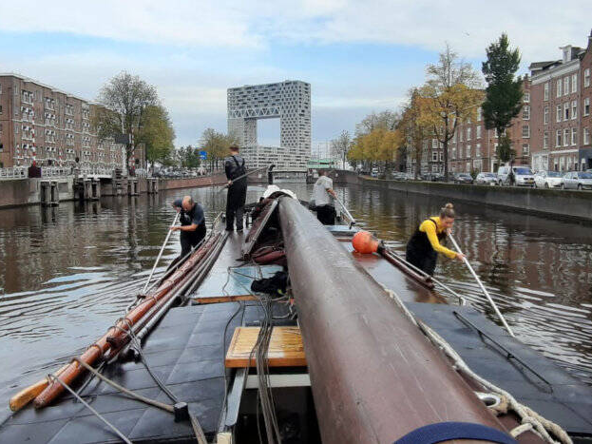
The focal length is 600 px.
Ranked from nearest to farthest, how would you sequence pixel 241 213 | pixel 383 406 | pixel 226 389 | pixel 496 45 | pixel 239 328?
1. pixel 383 406
2. pixel 226 389
3. pixel 239 328
4. pixel 241 213
5. pixel 496 45

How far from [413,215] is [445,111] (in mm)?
18108

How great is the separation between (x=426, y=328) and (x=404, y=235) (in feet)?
55.3

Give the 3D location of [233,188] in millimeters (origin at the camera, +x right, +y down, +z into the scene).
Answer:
(-1159, -615, 11075)

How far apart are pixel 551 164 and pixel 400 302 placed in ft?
185

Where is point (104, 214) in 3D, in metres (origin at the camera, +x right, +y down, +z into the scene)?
(-9.46, -0.37, 29.55)

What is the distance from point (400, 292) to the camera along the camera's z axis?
20.1 ft

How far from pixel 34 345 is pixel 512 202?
94.3 feet

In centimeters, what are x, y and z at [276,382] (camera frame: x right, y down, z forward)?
(-11, 90, 335)

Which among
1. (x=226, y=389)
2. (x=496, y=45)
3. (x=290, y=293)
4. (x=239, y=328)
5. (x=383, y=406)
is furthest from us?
(x=496, y=45)

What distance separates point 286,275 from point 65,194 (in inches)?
1544

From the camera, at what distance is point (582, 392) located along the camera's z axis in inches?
126

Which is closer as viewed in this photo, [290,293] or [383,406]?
[383,406]

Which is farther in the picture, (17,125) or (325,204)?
(17,125)

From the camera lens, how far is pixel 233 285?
6468 mm

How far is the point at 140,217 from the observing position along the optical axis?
2756cm

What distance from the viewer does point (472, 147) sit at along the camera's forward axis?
243ft

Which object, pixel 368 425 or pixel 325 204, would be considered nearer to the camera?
pixel 368 425

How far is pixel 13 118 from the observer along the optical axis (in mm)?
65126

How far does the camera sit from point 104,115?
61.8 m

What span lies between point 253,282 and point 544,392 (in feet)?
11.0

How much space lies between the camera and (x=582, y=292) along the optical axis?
10464mm

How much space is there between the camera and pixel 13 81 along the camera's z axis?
65.2 metres
